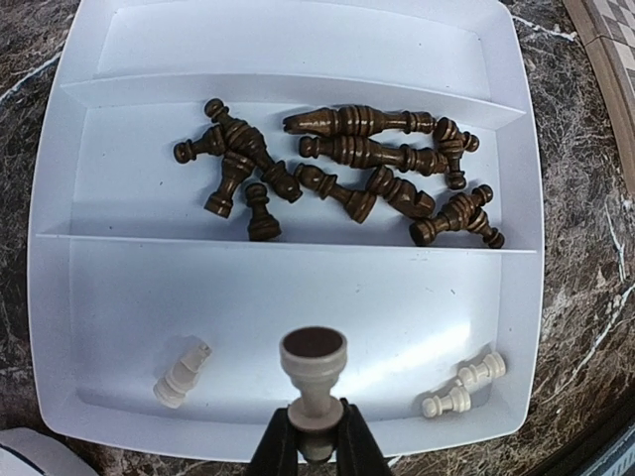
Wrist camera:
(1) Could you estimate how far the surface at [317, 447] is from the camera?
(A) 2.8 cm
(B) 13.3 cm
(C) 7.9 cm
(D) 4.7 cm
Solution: (C) 7.9 cm
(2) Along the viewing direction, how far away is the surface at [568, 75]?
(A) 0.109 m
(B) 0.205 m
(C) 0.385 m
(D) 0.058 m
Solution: (B) 0.205 m
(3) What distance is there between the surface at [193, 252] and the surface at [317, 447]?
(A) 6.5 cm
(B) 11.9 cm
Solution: (B) 11.9 cm
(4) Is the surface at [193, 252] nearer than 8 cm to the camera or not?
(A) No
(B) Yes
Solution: (A) No
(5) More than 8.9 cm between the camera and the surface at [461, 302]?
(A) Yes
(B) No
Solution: (A) Yes
